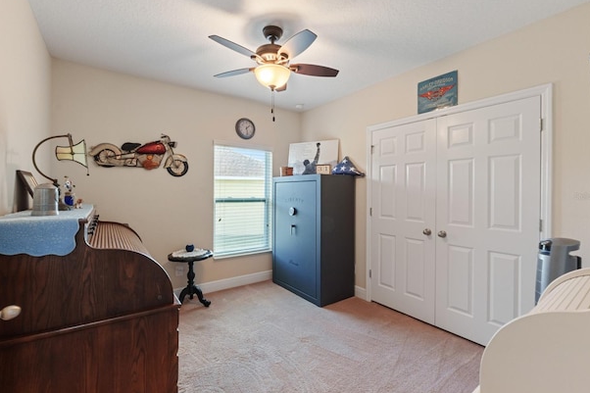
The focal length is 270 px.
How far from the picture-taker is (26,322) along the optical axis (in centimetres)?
110

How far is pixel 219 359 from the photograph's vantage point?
2.16 meters

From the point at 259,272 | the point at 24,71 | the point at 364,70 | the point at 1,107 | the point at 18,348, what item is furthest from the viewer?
the point at 259,272

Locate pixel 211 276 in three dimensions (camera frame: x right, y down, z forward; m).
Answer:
(-1.07, 1.03, 3.51)

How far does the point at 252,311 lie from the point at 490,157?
2727 mm

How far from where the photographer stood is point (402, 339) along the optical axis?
7.97 ft

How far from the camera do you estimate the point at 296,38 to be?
1762mm

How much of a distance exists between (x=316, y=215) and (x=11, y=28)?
2.70 metres

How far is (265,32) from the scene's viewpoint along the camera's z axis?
2075 millimetres

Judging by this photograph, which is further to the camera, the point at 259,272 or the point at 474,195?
the point at 259,272

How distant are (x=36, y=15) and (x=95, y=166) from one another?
1319 millimetres

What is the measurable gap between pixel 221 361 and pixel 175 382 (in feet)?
2.83

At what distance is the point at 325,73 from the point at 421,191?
150 cm

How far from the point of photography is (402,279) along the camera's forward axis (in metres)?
2.93

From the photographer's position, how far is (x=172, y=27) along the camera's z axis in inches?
81.9

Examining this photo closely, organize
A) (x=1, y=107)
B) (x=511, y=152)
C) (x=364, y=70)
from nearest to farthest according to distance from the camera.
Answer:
(x=1, y=107)
(x=511, y=152)
(x=364, y=70)

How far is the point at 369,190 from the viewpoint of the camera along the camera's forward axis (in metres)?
3.25

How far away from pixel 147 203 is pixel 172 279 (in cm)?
95

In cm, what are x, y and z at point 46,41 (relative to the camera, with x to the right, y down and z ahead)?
(-208, -129, 229)

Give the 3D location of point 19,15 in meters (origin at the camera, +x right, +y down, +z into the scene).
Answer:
(-1.64, -1.08, 1.63)

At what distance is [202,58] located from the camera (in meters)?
2.57

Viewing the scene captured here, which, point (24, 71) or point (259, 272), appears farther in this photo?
point (259, 272)

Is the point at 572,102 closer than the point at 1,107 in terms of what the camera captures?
No
